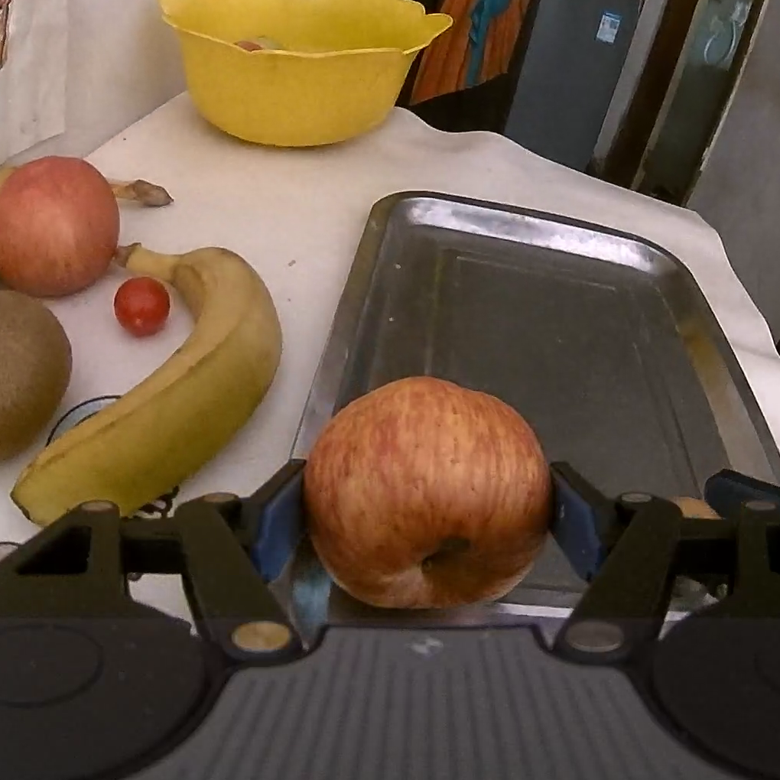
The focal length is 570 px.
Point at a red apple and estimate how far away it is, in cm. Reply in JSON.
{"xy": [424, 482], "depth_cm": 11.4}
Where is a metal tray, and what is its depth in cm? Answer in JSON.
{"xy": [582, 323], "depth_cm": 30.3}
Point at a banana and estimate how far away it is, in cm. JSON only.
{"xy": [127, 454], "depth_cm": 15.7}
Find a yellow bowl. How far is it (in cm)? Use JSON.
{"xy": [356, 64], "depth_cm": 35.7}
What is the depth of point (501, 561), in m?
0.120
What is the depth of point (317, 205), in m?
0.351
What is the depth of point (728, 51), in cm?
185.3
